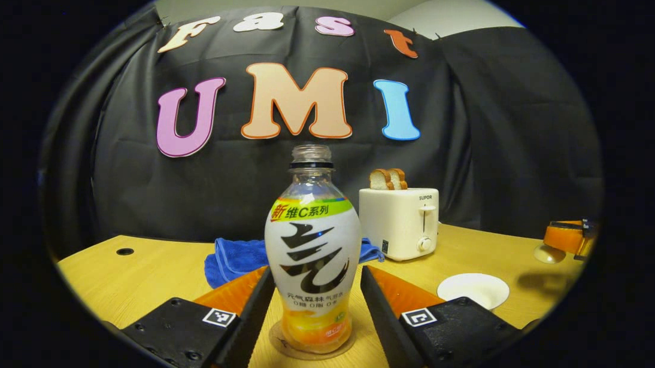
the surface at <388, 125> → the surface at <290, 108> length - 376mm
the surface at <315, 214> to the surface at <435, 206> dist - 367mm
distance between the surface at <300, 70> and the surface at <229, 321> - 757mm
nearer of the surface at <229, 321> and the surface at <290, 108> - The surface at <229, 321>
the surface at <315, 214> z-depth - 97mm
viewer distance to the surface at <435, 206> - 370mm
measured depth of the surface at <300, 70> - 582mm
